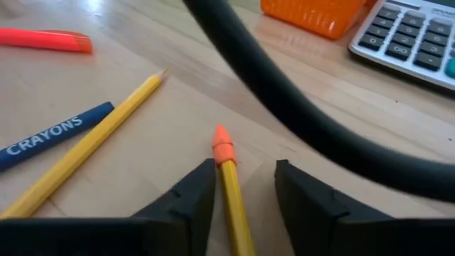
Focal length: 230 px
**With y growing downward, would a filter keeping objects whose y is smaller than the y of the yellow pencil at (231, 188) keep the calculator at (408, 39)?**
Yes

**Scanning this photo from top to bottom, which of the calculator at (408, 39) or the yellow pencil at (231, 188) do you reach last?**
The yellow pencil

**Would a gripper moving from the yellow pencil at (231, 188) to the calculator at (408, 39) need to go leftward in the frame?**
No

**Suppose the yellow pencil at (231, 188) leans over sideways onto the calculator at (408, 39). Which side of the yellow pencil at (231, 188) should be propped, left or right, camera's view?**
Right

